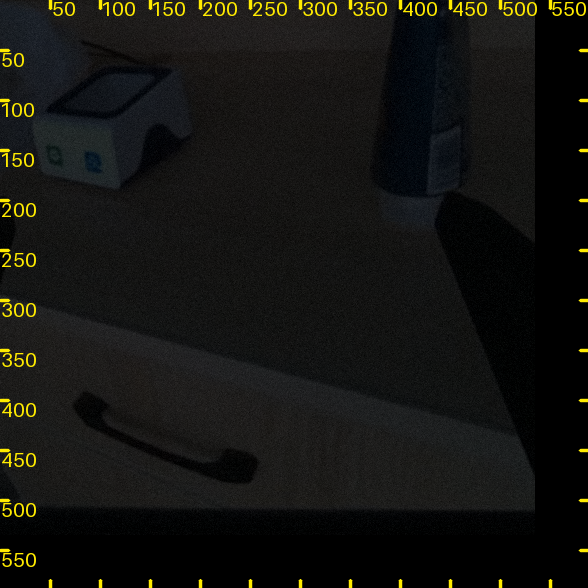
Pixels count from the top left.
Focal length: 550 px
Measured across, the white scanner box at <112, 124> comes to 144 millimetres.
